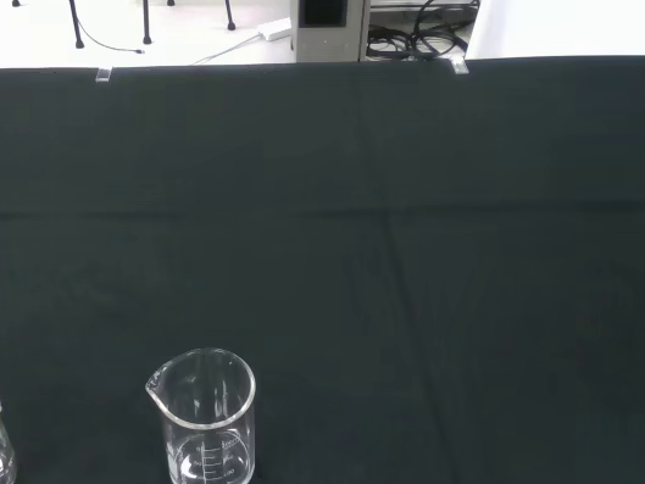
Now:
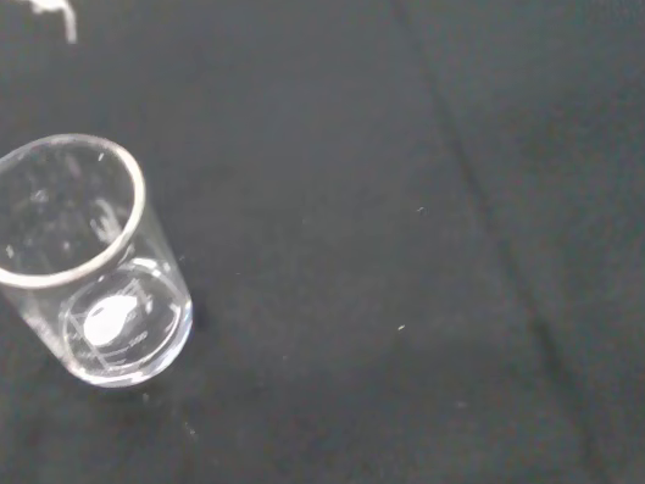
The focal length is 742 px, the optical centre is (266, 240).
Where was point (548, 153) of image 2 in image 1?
[485, 405]
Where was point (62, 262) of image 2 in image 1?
[190, 419]
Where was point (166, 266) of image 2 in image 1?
[253, 431]
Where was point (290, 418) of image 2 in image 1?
out of view
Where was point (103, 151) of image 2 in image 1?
[234, 360]
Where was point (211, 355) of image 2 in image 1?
out of view
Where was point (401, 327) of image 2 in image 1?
out of view
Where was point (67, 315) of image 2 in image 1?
[201, 448]
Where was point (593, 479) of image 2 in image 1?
out of view
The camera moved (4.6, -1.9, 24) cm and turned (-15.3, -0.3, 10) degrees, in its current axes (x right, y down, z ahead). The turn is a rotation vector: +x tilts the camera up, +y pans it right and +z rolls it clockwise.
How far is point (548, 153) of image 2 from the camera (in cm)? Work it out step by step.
Match in image 1: (485, 405)
Lens distortion: small
Corrected for the turn = (485, 405) rotated by (15.3, 0.3, -10) degrees = (493, 165)
Shift in x = 493 - 548 = -55 px
Pixels from centre = 493 - 266 = 227 px
Depth = (focal length * move right - pixels from centre * move ahead) / shift = (742 * 4.6 - 227 * 24) / (-55) = (3413.2 - 5448) / (-55) = -2034.8 / (-55) = 37.0 cm
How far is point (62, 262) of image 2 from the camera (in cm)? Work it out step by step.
Match in image 1: (190, 419)
Lens distortion: small
Corrected for the turn = (190, 419) rotated by (15.3, 0.3, -10) degrees = (210, 228)
Shift in x = 210 - 62 = 148 px
Pixels from centre = 210 - 266 = -56 px
Depth = (focal length * move right - pixels from centre * move ahead) / shift = (742 * 4.6 - (-56) * 24) / 148 = (3413.2 - (-1344)) / 148 = 4757.2 / 148 = 32.1 cm
